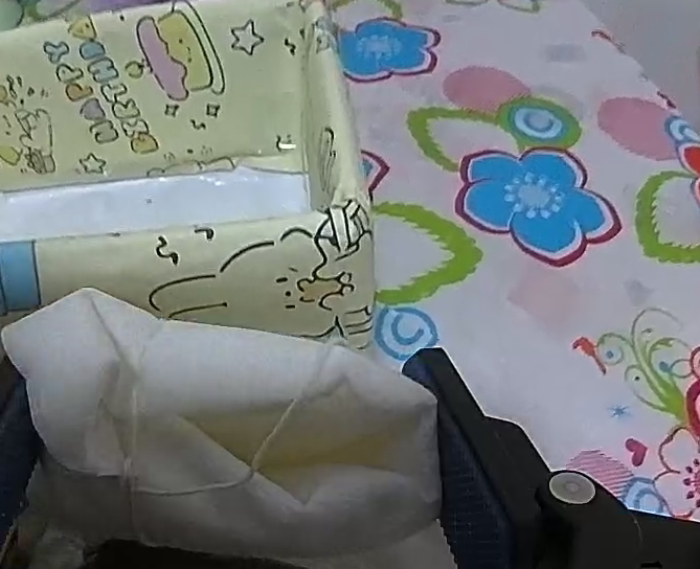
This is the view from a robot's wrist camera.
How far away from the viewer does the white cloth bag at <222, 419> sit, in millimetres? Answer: 100 mm
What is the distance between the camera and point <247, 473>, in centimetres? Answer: 10.1 cm
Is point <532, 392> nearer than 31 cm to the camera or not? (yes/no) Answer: yes
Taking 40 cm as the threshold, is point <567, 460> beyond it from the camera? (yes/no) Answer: no
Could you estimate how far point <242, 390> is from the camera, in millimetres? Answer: 101 mm
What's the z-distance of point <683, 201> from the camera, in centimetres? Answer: 29.9 cm
